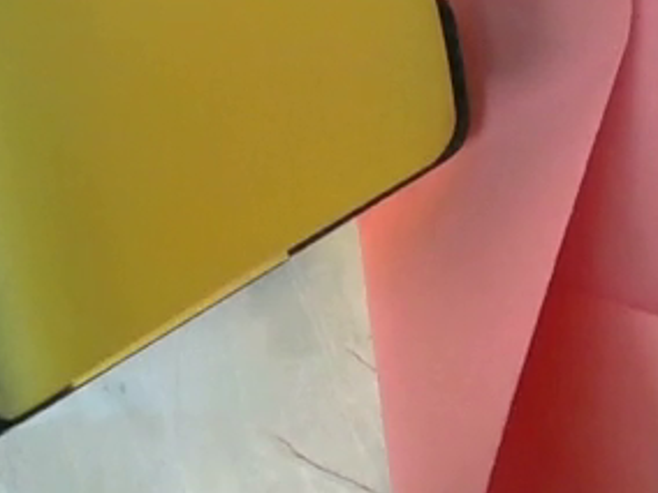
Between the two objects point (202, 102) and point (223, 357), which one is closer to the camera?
point (202, 102)

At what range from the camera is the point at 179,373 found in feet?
0.474

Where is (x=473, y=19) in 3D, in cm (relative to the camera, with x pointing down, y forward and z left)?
(-2.2, 8.9, -1.4)

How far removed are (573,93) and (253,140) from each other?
0.108ft

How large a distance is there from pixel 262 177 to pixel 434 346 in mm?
40

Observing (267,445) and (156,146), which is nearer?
(156,146)

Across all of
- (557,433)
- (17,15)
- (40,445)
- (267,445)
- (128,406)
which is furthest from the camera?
(40,445)

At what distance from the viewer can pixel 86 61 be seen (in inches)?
2.11

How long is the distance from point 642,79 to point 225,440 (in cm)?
8.6

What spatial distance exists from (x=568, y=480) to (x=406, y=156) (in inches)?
1.40

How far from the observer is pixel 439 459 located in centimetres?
9.7

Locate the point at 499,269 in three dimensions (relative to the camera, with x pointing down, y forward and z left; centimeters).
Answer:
(0.2, 8.8, -1.7)

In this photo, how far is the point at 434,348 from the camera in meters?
0.096

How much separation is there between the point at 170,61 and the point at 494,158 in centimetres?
3.9

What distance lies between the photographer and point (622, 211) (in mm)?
77

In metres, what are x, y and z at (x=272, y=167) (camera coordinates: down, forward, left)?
(-0.005, 0.063, 0.004)

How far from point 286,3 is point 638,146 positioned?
3.2 centimetres

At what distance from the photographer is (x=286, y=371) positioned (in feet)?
0.402

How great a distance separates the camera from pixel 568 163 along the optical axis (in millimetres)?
81

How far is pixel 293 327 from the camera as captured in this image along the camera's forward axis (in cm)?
12.0

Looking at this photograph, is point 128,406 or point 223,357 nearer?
point 223,357

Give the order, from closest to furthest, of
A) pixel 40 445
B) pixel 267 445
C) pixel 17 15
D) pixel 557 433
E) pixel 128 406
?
pixel 17 15 → pixel 557 433 → pixel 267 445 → pixel 128 406 → pixel 40 445

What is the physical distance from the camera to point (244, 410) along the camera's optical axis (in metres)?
0.131
